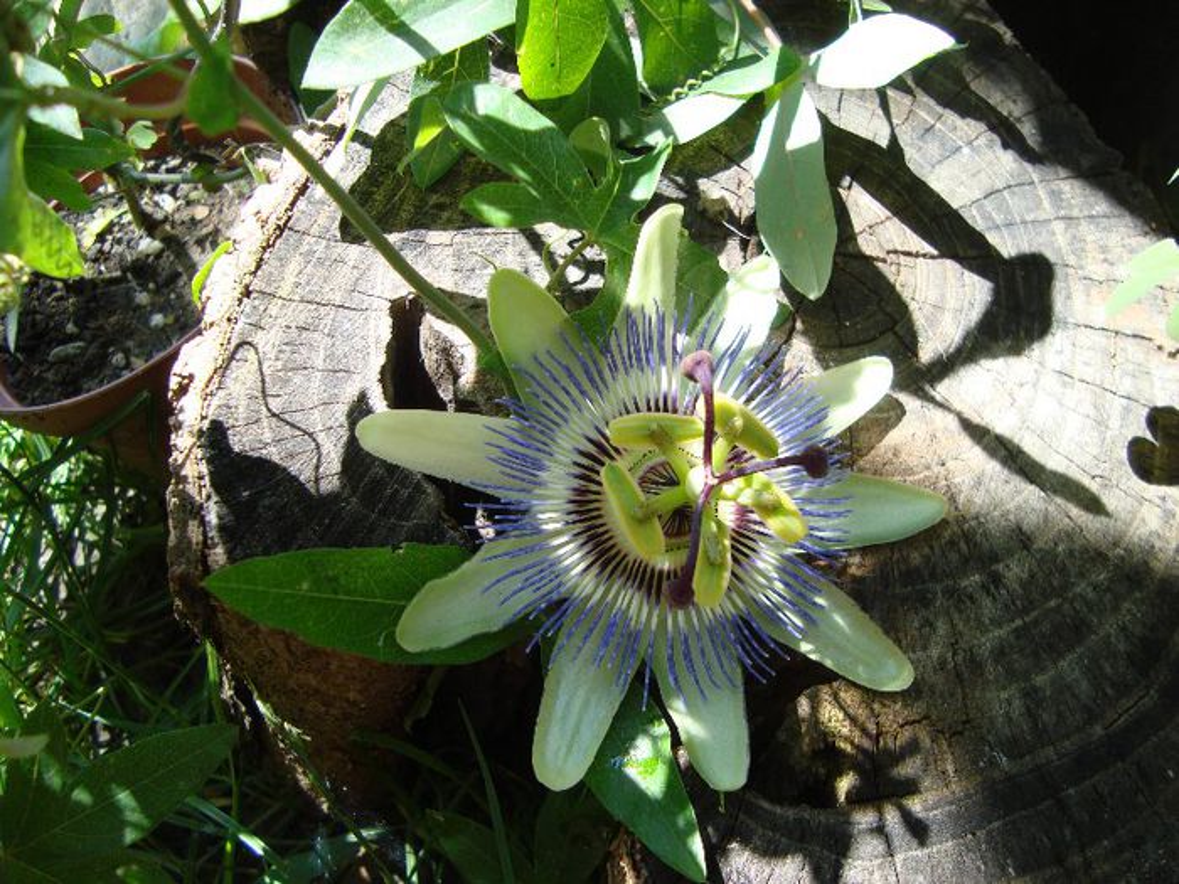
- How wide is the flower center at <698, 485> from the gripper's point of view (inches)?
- 1.3 inches
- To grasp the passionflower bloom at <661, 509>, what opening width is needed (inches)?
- 3.3 inches
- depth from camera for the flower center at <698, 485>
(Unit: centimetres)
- 27.0 centimetres
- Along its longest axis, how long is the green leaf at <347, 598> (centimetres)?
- 4.7 centimetres
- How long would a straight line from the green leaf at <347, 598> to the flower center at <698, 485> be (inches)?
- 2.2 inches
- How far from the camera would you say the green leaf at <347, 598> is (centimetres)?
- 27.0 centimetres
